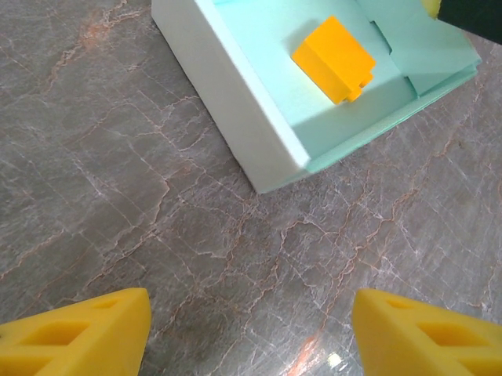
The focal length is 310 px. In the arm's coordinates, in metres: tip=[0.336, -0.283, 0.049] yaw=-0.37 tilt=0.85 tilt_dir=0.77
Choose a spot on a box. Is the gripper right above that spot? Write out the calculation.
Box: at (285, 132)
Spot straight below the gripper: (213, 298)
Error right in the picture ≈ 0.011 m
Error up in the picture ≈ 0.057 m
Picture right, in the arm's axes = (cos(yaw), sin(yaw)) = (cos(-0.37), sin(-0.37)) = (0.932, -0.362)
Picture up, in the arm's axes = (-sin(yaw), cos(yaw)) = (0.362, 0.932)
Move = error right × picture right + error up × picture up = 0.011 × (0.932, -0.362) + 0.057 × (0.362, 0.932) = (0.031, 0.049) m
New position = tip + move = (0.336, -0.283) + (0.031, 0.049) = (0.367, -0.234) m
Distance to move = √(0.031² + 0.049²) = 0.058 m
Lined up (within 0.02 m)? 0.058 ≥ 0.02, so no
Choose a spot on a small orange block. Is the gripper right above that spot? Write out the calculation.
Small orange block: at (332, 58)
Spot straight below the gripper: (213, 298)
Error right in the picture ≈ 0.058 m
Error up in the picture ≈ 0.122 m
Picture right, in the arm's axes = (cos(yaw), sin(yaw)) = (cos(-0.37), sin(-0.37)) = (0.932, -0.362)
Picture up, in the arm's axes = (-sin(yaw), cos(yaw)) = (0.362, 0.932)
Move = error right × picture right + error up × picture up = 0.058 × (0.932, -0.362) + 0.122 × (0.362, 0.932) = (0.098, 0.093) m
New position = tip + move = (0.336, -0.283) + (0.098, 0.093) = (0.434, -0.190) m
Distance to move = √(0.098² + 0.093²) = 0.135 m
Lined up (within 0.02 m)? 0.135 ≥ 0.02, so no
